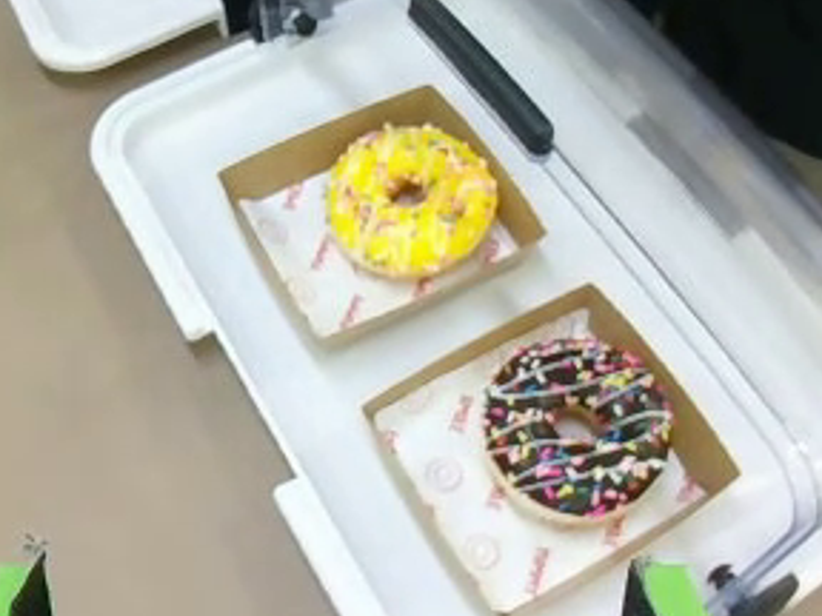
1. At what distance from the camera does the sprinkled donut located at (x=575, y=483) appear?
Along the camera's viewing axis, the sprinkled donut located at (x=575, y=483) is 18.3 in out.
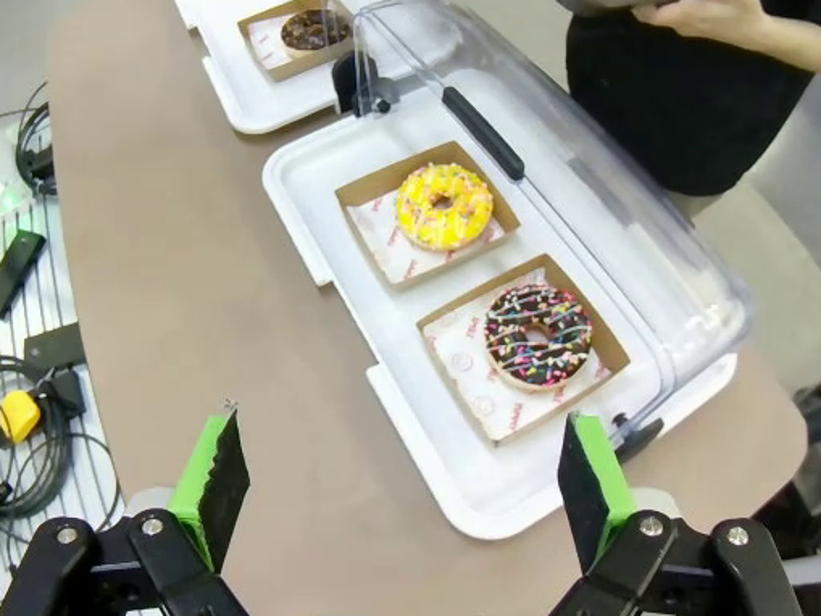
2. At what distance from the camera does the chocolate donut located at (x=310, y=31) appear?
Along the camera's viewing axis, the chocolate donut located at (x=310, y=31) is 29.1 in out.
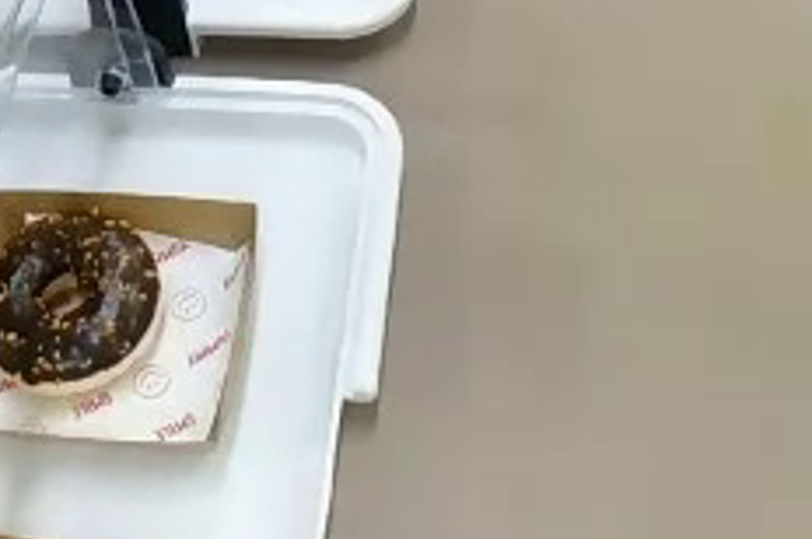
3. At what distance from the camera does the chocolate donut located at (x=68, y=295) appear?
Along the camera's viewing axis, the chocolate donut located at (x=68, y=295) is 23.6 in out.
